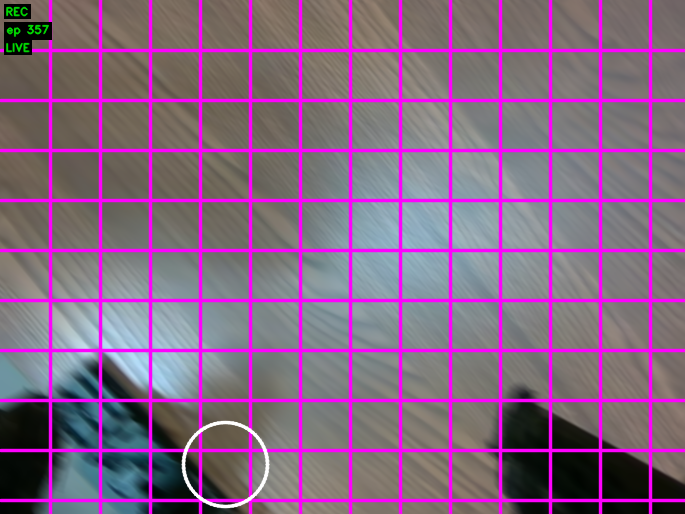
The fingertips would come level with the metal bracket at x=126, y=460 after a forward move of 20.2 centimetres.
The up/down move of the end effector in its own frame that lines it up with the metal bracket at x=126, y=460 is 25.2 centimetres down.
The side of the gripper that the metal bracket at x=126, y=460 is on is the left.
